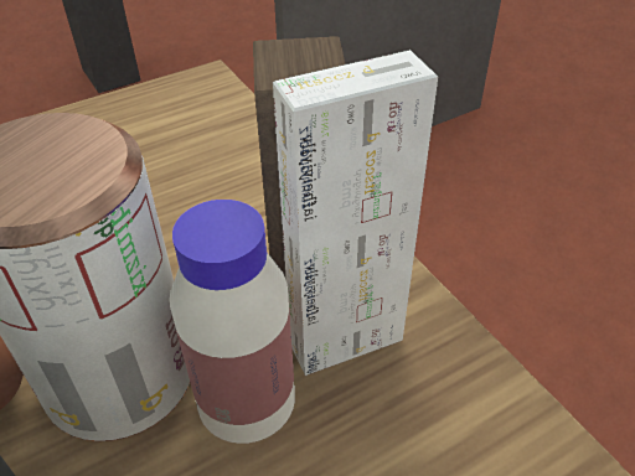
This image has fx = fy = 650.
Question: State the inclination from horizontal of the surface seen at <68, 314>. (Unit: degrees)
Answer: 90

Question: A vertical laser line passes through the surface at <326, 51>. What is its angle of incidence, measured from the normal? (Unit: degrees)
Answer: 0

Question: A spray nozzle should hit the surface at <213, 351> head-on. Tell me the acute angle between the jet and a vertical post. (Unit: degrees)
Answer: 90

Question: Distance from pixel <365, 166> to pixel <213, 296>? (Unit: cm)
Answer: 6.7

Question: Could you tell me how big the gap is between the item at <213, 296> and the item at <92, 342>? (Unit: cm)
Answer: 0.4

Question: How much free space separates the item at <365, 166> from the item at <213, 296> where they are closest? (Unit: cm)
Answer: 0.7

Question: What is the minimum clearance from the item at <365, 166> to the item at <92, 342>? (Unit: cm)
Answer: 4.5

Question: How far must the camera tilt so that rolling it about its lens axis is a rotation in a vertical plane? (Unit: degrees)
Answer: 45

